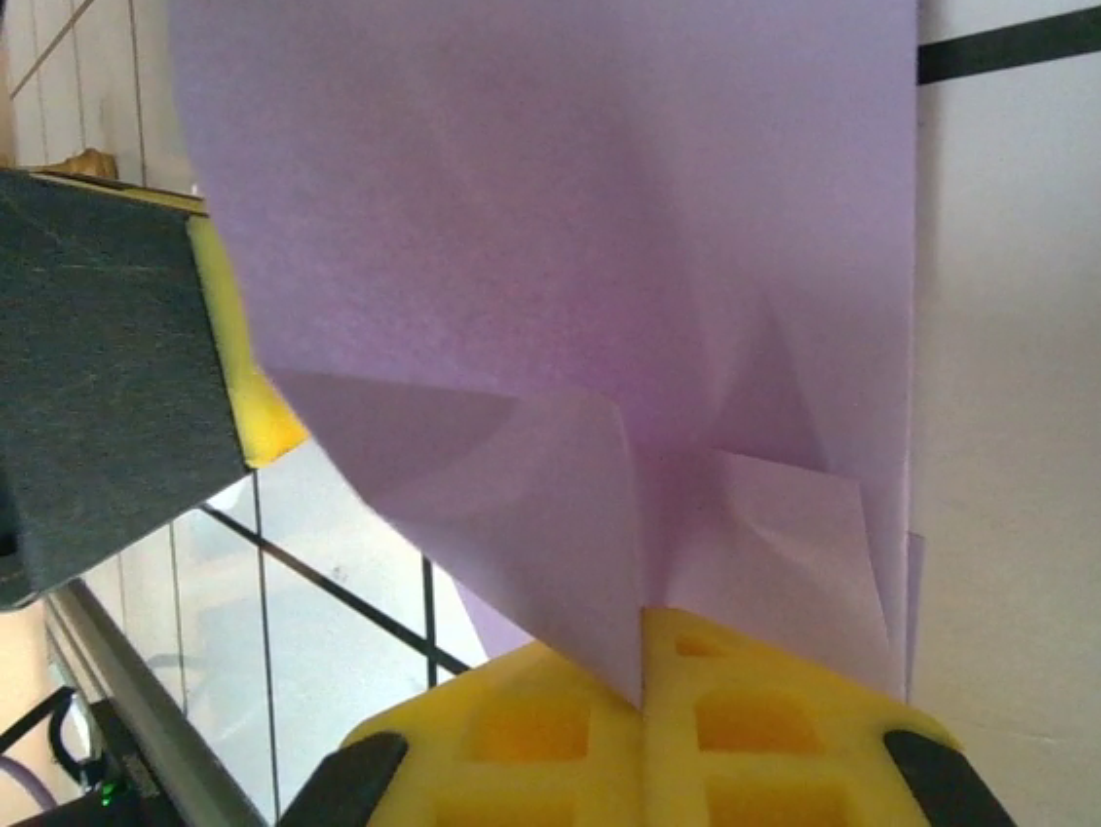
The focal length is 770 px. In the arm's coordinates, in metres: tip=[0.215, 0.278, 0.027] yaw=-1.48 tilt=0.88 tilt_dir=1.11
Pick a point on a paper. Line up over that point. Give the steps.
Paper: at (556, 158)
Where the gripper would land: (719, 618)
Gap right in the picture: about -0.019 m
Gap up in the picture: about 0.063 m
Picture right, in the arm's axes = (cos(yaw), sin(yaw)) = (cos(-1.48), sin(-1.48)) = (0.091, -0.996)
Picture up, in the arm's axes = (-sin(yaw), cos(yaw)) = (0.996, 0.091)
Move = gap right * picture right + gap up * picture up = -0.019 * (0.091, -0.996) + 0.063 * (0.996, 0.091) = (0.061, 0.025) m
New position = tip + move = (0.215, 0.278) + (0.061, 0.025) = (0.276, 0.303) m
Length of the move = sqrt(0.061^2 + 0.025^2) = 0.066 m
Lined up before moving (within 0.02 m)? 0.066 >= 0.02, so no
